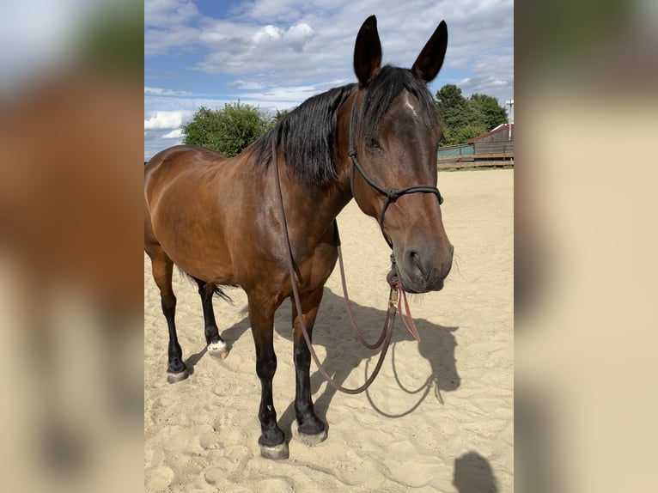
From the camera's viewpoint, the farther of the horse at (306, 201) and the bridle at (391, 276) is the horse.
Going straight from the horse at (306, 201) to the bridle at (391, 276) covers 20.9 in.
